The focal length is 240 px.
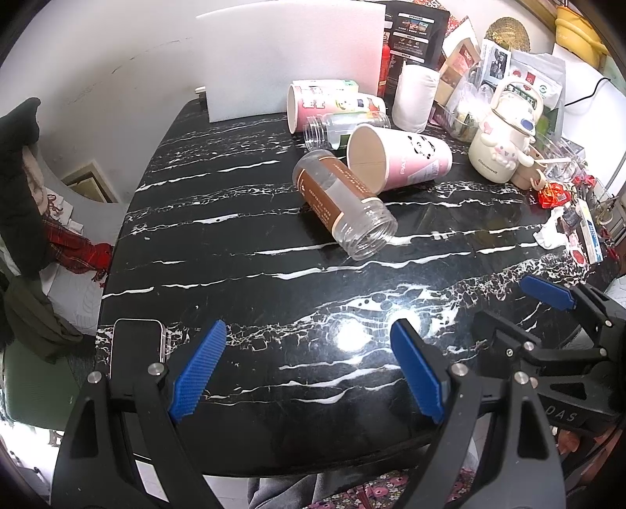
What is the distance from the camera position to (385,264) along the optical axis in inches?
9.75

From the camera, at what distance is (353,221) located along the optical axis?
213mm

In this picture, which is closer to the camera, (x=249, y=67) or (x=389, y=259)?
(x=389, y=259)

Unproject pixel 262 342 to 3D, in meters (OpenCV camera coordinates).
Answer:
(-0.042, 0.083, 0.204)

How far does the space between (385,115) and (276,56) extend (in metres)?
0.235

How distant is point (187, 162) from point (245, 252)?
0.743 ft

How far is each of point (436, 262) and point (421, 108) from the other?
31.5cm

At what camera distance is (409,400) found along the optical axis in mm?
171

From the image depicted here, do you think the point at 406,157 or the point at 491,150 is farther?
the point at 491,150

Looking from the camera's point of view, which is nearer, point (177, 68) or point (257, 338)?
point (257, 338)

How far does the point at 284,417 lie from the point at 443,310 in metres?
0.186

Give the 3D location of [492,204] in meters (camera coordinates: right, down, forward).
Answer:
(0.302, -0.075, 0.306)

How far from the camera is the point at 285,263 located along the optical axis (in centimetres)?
24.8

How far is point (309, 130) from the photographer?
33.7 centimetres

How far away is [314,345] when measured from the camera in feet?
0.665

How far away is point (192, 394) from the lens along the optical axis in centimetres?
7.1

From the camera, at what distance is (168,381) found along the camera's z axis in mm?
63
